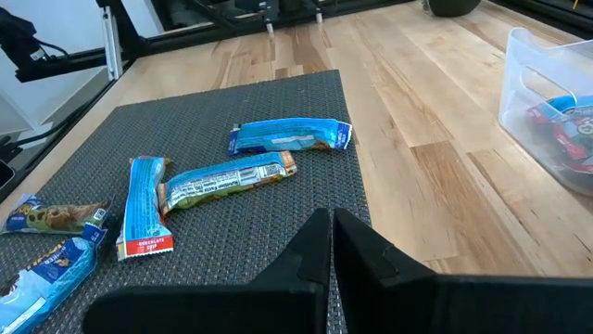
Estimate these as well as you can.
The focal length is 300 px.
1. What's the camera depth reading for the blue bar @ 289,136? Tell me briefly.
29.7 cm.
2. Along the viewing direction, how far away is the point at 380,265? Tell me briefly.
6.5 cm, roughly.
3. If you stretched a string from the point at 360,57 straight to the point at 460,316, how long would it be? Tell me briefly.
Just about 47.0 cm.
